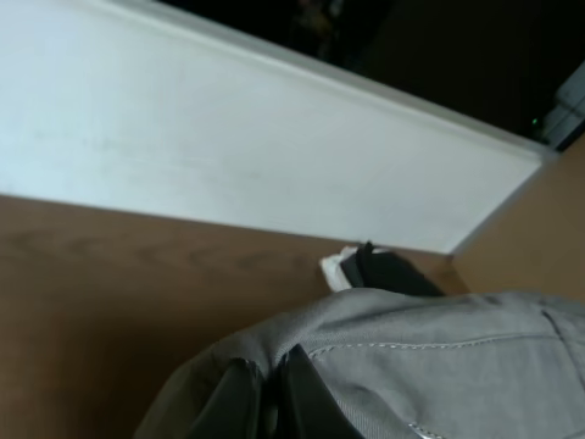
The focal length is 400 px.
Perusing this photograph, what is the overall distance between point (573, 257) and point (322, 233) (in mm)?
561

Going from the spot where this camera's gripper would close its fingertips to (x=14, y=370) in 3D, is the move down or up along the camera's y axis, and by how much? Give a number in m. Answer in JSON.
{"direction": "down", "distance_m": 0.159}

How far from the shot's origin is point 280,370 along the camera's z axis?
8.0 cm

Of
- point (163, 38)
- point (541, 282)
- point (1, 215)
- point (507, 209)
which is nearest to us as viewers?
point (163, 38)

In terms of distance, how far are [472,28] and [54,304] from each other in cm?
90.0

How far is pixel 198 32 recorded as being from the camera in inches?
22.12

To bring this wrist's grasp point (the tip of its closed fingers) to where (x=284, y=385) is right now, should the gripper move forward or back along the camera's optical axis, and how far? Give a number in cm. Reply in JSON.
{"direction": "back", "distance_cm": 2.3}

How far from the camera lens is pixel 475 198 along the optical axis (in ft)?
3.412

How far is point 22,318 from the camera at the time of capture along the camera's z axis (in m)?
0.530

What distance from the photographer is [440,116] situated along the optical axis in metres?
0.810

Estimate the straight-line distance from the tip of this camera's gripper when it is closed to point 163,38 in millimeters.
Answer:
565

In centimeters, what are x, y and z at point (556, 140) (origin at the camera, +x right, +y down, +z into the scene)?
(63.7, -19.0, 98.4)

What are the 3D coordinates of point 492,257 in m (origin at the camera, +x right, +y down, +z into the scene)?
(0.533, 0.103, 1.080)

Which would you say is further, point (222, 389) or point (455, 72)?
point (455, 72)

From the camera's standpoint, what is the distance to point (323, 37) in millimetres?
711

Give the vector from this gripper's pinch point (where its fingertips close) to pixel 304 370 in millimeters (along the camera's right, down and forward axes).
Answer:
(8, -6, -21)

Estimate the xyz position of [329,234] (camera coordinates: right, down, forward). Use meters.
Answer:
(0.090, 0.038, 0.983)

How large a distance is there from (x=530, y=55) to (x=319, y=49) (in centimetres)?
49.7

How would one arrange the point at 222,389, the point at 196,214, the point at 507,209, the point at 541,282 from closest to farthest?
the point at 222,389, the point at 196,214, the point at 541,282, the point at 507,209

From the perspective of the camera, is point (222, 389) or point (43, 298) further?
point (43, 298)

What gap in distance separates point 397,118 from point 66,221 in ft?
2.102

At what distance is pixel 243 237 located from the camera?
0.858 metres

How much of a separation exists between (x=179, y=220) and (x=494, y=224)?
82.9cm

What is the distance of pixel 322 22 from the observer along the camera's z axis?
697mm

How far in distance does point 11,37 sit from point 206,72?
257mm

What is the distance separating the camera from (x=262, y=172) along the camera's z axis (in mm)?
775

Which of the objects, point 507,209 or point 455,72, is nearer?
point 455,72
